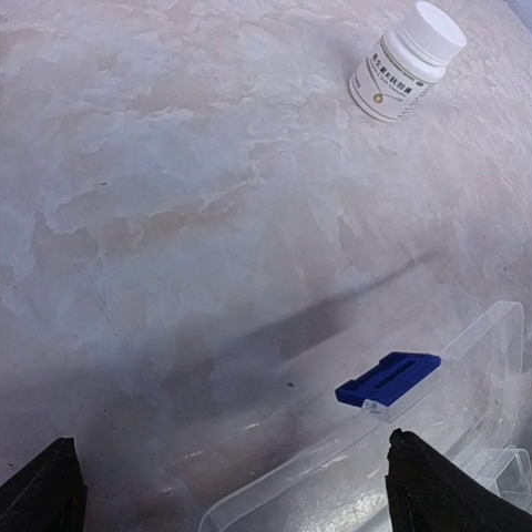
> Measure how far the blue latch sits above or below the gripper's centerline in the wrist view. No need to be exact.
14 mm up
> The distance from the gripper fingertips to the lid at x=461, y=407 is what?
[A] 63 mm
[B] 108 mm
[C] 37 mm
B
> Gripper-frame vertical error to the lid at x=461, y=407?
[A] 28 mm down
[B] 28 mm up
A
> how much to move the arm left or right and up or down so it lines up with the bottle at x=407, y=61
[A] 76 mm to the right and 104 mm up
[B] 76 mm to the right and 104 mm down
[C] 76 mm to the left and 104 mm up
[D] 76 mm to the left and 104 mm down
A
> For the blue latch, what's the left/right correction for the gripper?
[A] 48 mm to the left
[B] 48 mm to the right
B
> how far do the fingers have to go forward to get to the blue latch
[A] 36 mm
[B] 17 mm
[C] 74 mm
B
